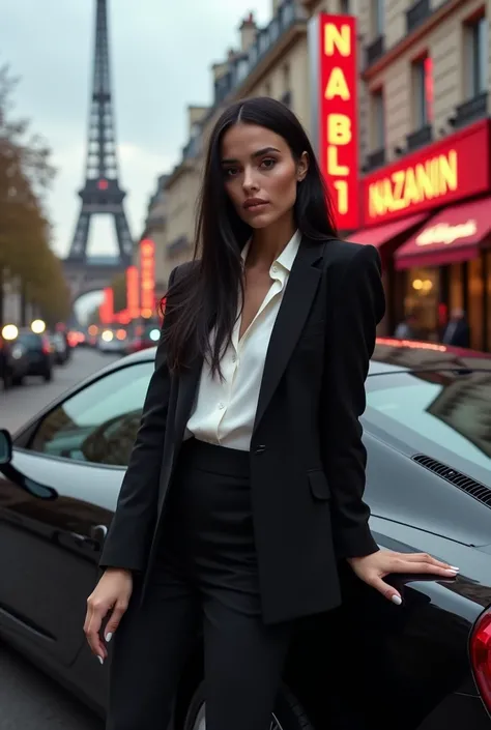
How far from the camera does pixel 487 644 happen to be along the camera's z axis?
1.75 meters

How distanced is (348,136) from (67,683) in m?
17.9

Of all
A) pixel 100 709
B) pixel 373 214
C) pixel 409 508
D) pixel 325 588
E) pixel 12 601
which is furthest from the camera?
pixel 373 214

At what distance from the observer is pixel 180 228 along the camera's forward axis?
6525cm

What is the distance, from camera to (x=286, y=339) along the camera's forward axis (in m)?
1.77

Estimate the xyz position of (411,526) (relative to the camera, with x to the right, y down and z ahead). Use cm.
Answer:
(35, 34, 210)

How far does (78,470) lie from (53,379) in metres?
27.8

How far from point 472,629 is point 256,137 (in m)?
0.99

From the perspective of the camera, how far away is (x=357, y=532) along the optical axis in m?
1.80

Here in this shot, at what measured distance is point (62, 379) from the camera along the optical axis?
100 feet

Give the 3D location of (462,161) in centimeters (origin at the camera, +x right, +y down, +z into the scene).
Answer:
(370, -348, 1688)

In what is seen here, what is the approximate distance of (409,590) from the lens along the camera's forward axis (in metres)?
1.89

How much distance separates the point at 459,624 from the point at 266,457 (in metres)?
0.47

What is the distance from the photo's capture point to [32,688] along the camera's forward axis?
370 centimetres

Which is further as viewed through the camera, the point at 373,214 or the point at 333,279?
the point at 373,214

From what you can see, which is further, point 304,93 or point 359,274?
point 304,93

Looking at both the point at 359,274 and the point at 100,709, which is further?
the point at 100,709

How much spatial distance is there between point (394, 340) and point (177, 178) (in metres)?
65.6

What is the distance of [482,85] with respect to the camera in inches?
687

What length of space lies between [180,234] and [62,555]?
6276 centimetres

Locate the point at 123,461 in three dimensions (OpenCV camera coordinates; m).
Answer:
(-0.39, 0.31, 3.16)

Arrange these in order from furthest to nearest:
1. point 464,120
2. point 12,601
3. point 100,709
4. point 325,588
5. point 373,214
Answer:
1. point 373,214
2. point 464,120
3. point 12,601
4. point 100,709
5. point 325,588

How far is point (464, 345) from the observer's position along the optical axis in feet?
54.6
